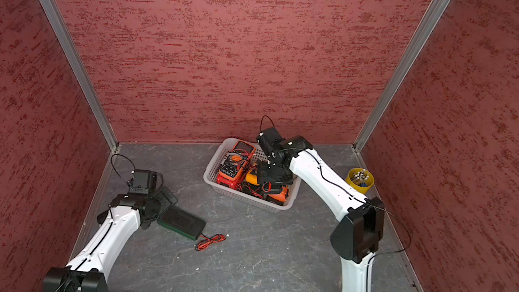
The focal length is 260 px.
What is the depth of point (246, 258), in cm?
88.5
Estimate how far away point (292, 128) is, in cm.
119.9
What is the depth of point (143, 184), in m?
0.672
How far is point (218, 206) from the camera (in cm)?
102.3
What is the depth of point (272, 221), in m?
0.981
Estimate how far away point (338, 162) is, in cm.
117.2
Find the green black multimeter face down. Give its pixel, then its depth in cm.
(190, 226), 92.8 cm
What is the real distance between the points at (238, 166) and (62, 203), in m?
0.632
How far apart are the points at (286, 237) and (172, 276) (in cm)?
42.4
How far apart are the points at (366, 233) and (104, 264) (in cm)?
52.4
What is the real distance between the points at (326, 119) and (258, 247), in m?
0.656
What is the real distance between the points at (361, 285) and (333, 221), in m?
0.402
